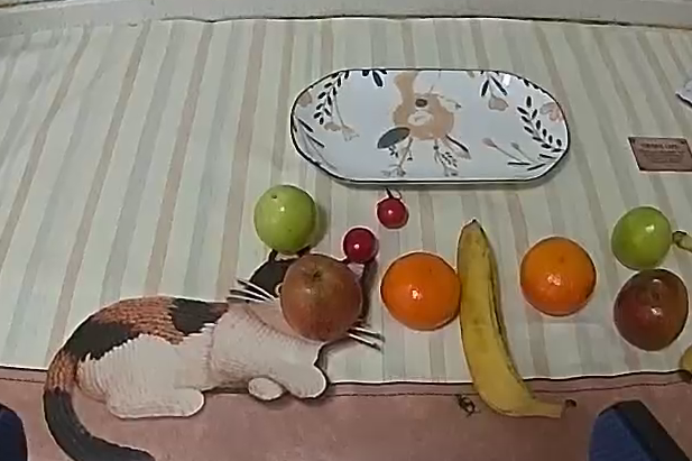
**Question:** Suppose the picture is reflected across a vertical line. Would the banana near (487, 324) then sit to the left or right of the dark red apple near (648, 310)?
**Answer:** Right.

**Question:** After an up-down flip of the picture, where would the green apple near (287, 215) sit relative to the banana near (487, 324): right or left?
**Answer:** Left.

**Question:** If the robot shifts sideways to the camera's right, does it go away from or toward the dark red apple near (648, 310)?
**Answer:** Toward.

